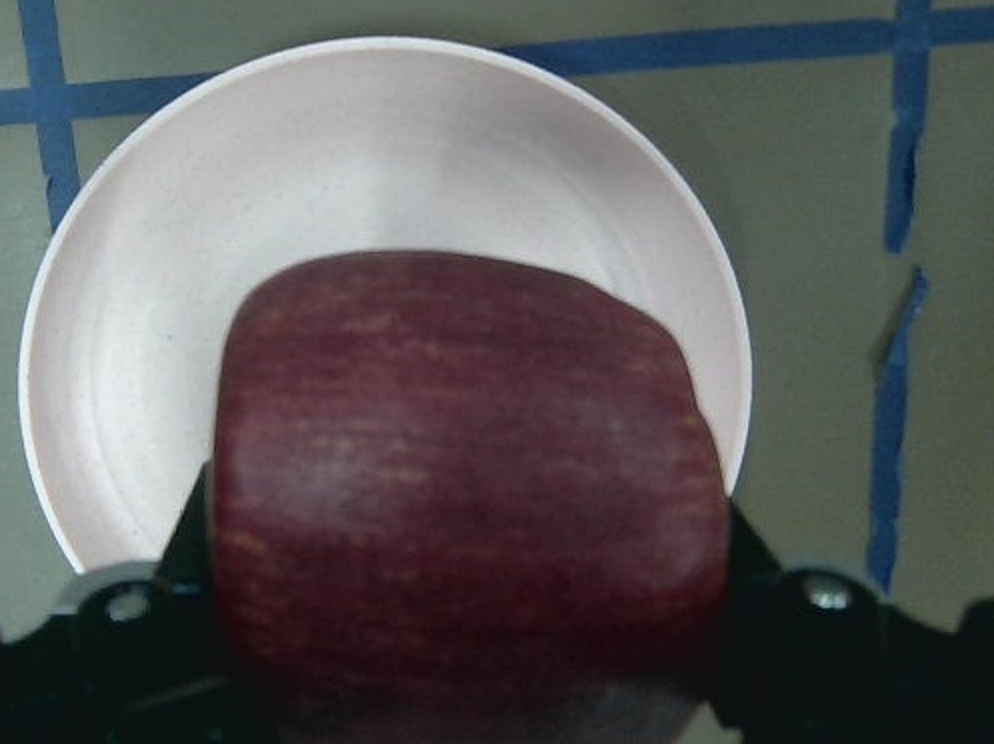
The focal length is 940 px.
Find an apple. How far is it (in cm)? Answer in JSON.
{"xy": [471, 521], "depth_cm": 11.1}
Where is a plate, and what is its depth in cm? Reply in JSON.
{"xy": [351, 143], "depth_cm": 25.8}
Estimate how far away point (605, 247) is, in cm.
26.3
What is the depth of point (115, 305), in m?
0.263
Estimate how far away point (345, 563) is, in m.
0.110
